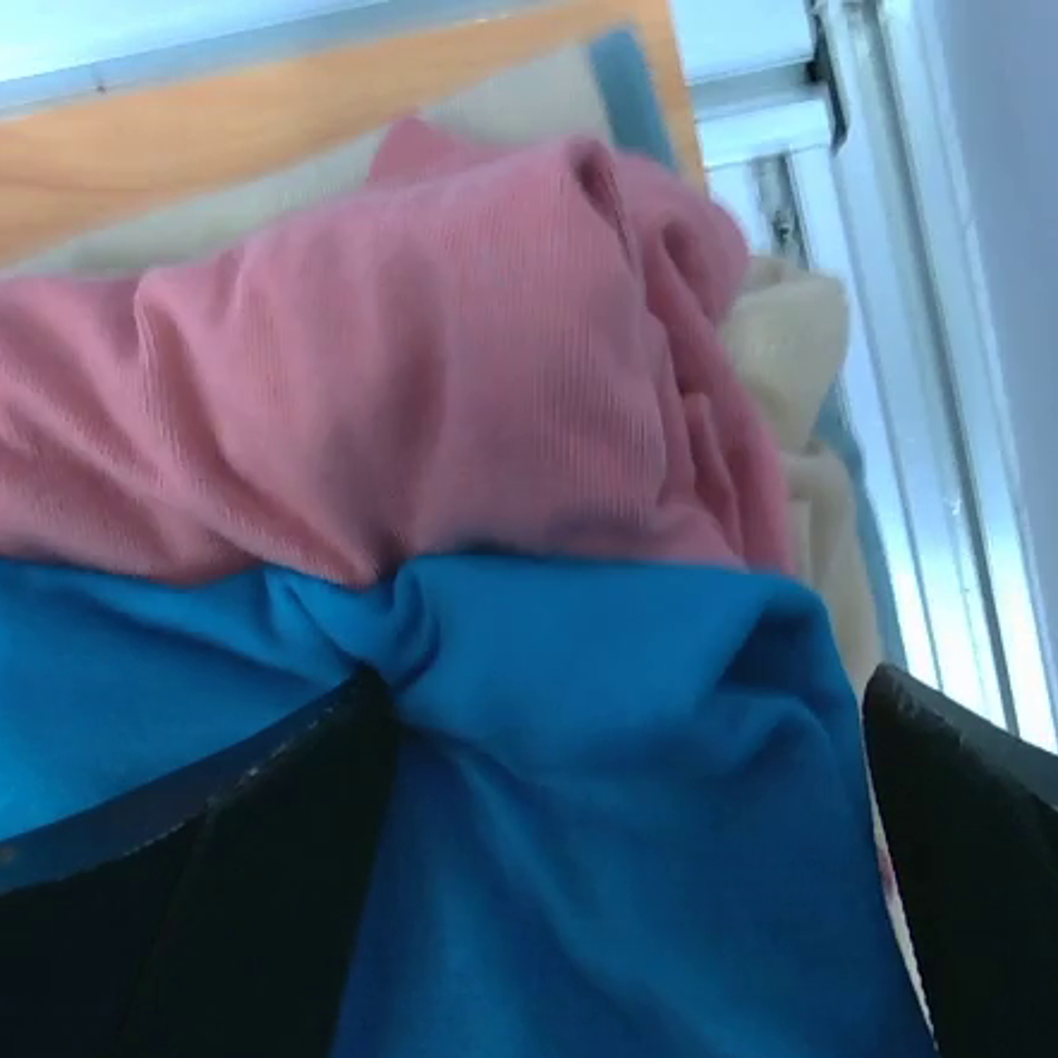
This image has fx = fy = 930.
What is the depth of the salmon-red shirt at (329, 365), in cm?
11.0
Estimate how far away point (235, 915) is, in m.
0.09
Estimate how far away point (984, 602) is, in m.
0.25
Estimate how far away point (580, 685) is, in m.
0.11
